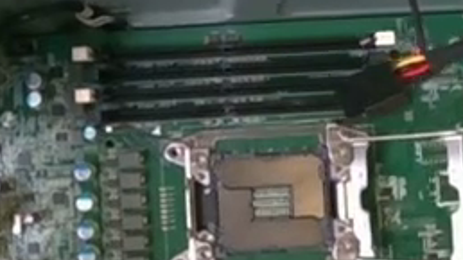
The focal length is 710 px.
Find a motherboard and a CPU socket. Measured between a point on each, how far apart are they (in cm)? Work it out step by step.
Motherboard: pixel (196, 230), depth ≈ 35.4 cm
CPU socket: pixel (275, 212), depth ≈ 35.6 cm
Offset in the image plane ≈ 4.1 cm
Depth offset = 35.6 − 35.4 = 0.2 cm
Total distance = √(offset in the image plane² + depth offset²) = √(4.1² + 0.2²) = 4.1 cm
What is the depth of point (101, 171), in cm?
35.5
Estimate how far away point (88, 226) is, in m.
0.346
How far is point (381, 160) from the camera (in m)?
0.359
